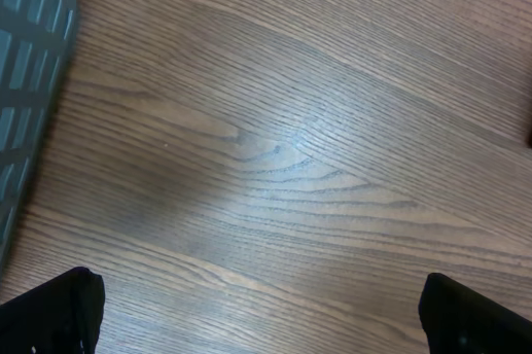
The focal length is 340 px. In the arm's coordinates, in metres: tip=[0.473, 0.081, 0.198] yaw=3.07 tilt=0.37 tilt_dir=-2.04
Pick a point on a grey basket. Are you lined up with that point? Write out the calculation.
Grey basket: pixel (2, 25)
Where the gripper would land: (222, 181)
Gap right in the image: about -0.102 m
Gap up in the image: about 0.090 m
Image right, in the arm's axes = (cos(yaw), sin(yaw)) = (cos(3.07), sin(3.07)) = (-0.997, 0.072)
Image up, in the arm's axes = (-sin(yaw), cos(yaw)) = (-0.072, -0.997)
Move = gap right * image right + gap up * image up = -0.102 * (-0.997, 0.072) + 0.090 * (-0.072, -0.997) = (0.095, -0.097) m
Target = tip + move = (0.473, 0.081) + (0.095, -0.097) = (0.568, -0.016) m
Distance to move = sqrt(0.095^2 + (-0.097)^2) = 0.136 m
Lined up (within 0.02 m)? 0.136 >= 0.02, so no
